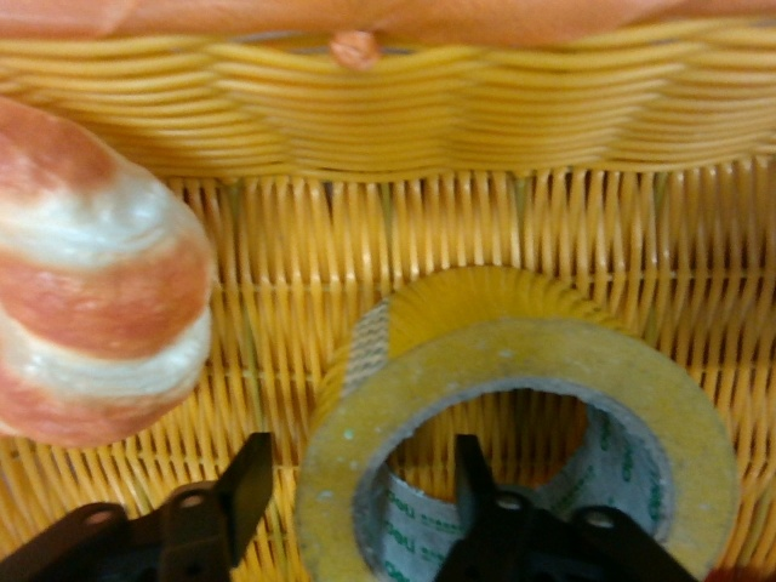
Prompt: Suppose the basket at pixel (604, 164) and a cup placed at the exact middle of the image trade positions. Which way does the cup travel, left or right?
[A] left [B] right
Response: B

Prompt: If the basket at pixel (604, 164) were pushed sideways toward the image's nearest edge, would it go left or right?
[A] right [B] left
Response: A

